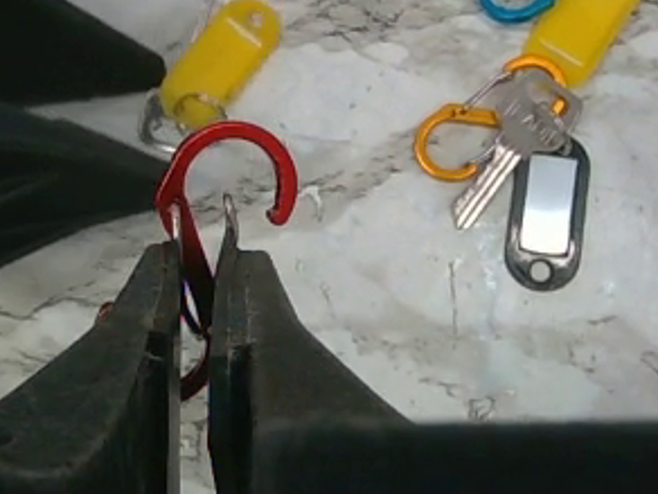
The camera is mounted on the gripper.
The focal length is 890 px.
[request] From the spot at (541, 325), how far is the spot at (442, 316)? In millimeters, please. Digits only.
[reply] 30
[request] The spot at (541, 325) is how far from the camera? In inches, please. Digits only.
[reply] 11.0
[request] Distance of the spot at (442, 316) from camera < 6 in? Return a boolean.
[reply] false
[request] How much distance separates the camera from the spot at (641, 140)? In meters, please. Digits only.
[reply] 0.280
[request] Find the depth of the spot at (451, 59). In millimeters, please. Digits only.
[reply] 285
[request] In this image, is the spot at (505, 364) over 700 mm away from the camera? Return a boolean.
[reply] false
